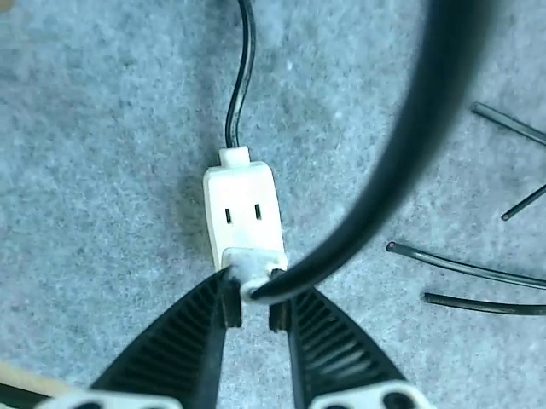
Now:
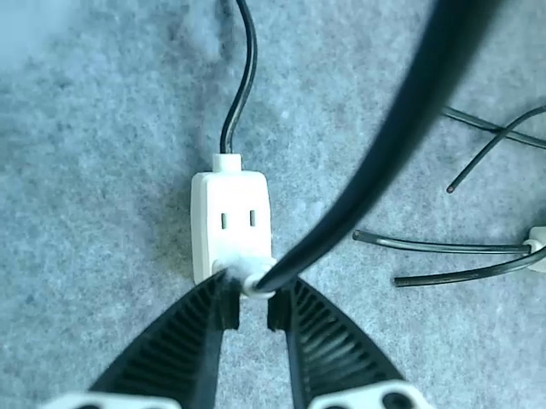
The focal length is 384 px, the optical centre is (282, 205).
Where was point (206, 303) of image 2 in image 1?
on the gripper
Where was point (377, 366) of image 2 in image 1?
on the gripper
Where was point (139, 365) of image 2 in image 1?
on the gripper
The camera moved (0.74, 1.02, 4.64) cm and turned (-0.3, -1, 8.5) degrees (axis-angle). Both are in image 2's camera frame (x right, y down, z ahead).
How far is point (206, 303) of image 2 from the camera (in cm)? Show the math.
Same point in image 1: it moves with the camera, so can't triangulate
Depth ≈ 10.5 cm
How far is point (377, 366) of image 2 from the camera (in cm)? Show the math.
Same point in image 1: it moves with the camera, so can't triangulate
Depth ≈ 8.6 cm
